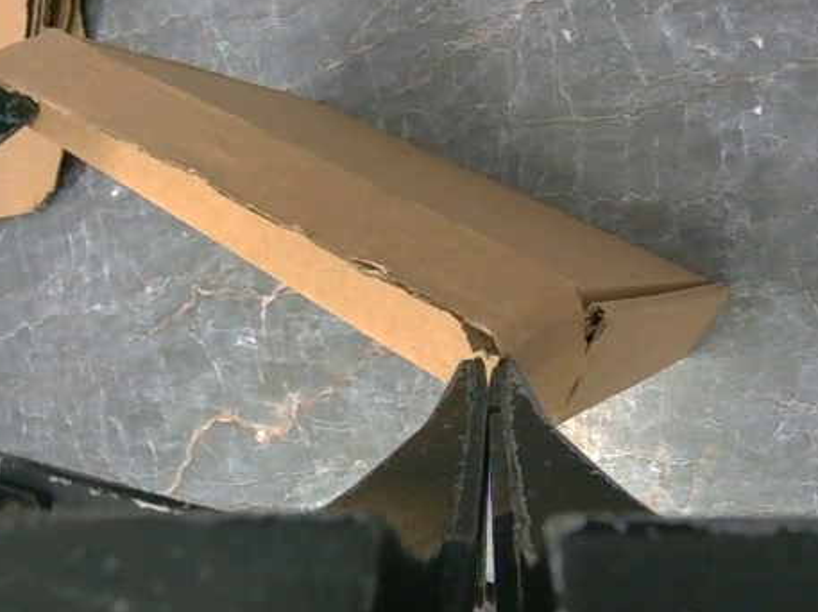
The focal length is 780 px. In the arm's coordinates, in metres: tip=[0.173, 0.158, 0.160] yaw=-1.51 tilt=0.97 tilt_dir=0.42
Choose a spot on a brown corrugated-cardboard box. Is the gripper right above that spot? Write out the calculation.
Brown corrugated-cardboard box: at (460, 269)
Going straight down, the gripper lands at: (550, 361)
Error right in the picture ≈ -0.012 m
Error up in the picture ≈ 0.021 m
Picture right, in the arm's axes = (cos(yaw), sin(yaw)) = (cos(-1.51), sin(-1.51)) = (0.061, -0.998)
Picture up, in the arm's axes = (-sin(yaw), cos(yaw)) = (0.998, 0.061)
Move = error right · picture right + error up · picture up = -0.012 · (0.061, -0.998) + 0.021 · (0.998, 0.061) = (0.020, 0.013) m
New position = tip + move = (0.173, 0.158) + (0.020, 0.013) = (0.193, 0.171) m
Length of the move = √(0.020² + 0.013²) = 0.024 m
Lined up (within 0.02 m)? 0.024 ≥ 0.02, so no
